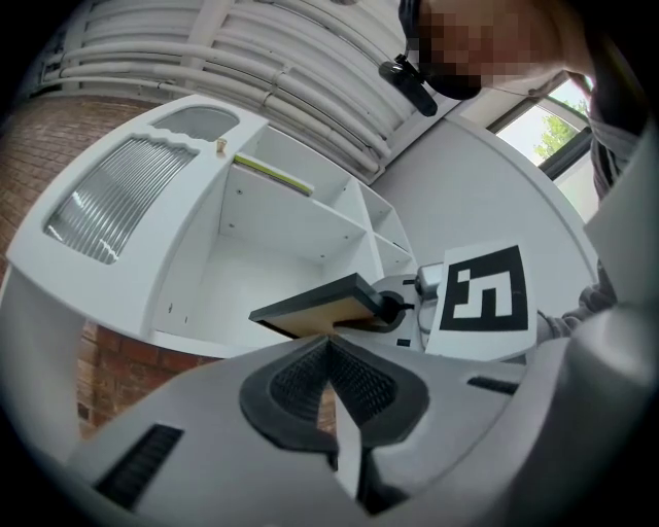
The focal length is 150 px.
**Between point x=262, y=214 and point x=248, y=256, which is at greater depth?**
point x=248, y=256

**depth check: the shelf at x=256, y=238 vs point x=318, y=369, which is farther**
the shelf at x=256, y=238

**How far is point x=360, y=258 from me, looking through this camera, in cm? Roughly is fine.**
44 cm

